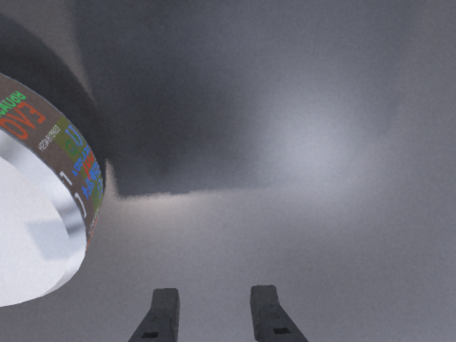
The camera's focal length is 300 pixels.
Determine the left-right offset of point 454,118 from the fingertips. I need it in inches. Right: 3.8 in
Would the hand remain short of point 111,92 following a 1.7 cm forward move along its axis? Yes
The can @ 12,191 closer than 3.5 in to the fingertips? Yes
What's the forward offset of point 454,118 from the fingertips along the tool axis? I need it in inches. 1.9 in
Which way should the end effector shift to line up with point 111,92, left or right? Left
